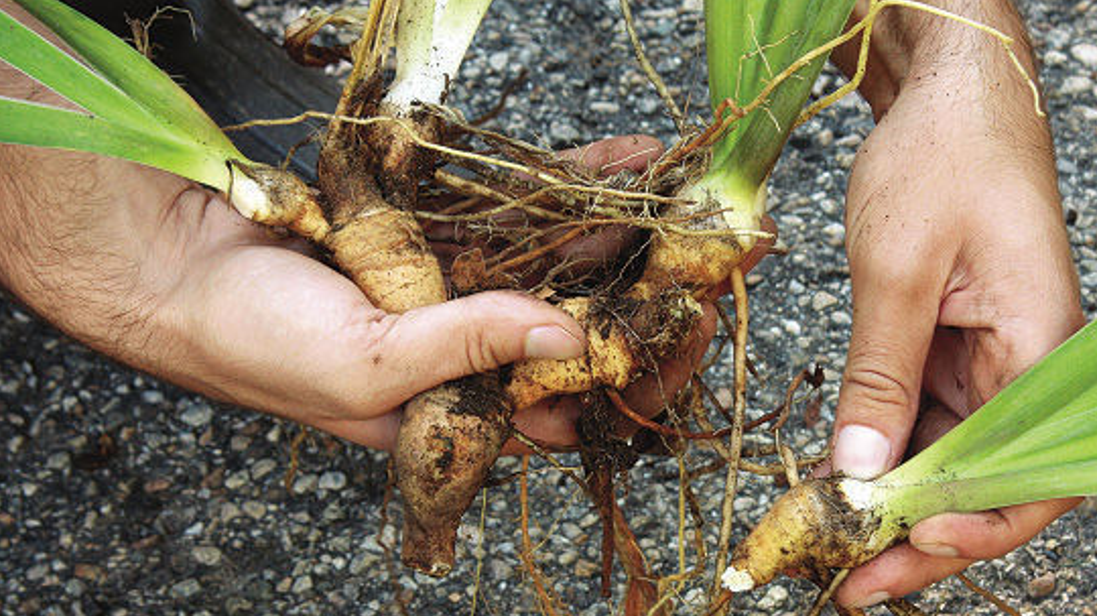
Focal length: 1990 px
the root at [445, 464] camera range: 47 centimeters
